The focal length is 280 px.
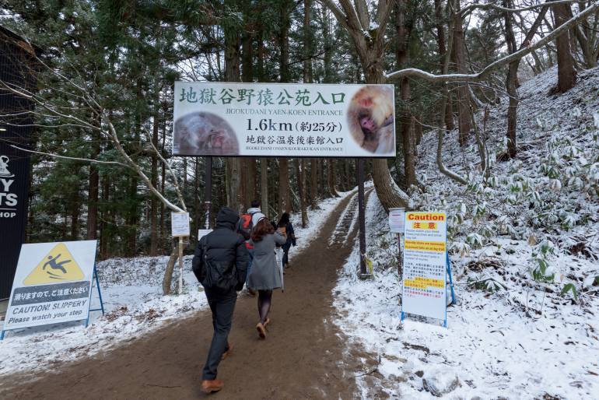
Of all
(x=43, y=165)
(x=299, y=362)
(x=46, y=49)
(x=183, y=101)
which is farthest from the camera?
(x=43, y=165)

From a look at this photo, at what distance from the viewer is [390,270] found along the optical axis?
6672 mm

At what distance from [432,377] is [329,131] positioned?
5664 millimetres

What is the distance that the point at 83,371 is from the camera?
3.63m

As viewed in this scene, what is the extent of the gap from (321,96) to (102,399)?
7048 millimetres

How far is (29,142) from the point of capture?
855 centimetres

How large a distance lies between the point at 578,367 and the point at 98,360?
5.81 meters

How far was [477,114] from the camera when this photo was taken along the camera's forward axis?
11875 mm

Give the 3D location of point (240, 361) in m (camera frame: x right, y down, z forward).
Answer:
(-0.76, 2.10, 3.62)

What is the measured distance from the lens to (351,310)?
205 inches

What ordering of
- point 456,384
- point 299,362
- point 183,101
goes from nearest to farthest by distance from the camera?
point 456,384 < point 299,362 < point 183,101

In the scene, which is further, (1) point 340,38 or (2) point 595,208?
(1) point 340,38

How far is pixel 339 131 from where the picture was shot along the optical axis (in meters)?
7.21

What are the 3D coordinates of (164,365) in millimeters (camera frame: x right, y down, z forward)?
(-1772, 2170, 3656)

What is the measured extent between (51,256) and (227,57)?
705 centimetres

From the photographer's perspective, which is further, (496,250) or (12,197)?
(12,197)

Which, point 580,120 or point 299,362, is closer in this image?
point 299,362

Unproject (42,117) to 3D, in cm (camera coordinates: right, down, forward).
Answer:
(-853, -272, 923)

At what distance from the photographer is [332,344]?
3.98m

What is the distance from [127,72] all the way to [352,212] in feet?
44.7

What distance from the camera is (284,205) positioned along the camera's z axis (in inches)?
583

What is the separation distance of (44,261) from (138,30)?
628cm

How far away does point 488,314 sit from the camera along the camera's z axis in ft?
13.4
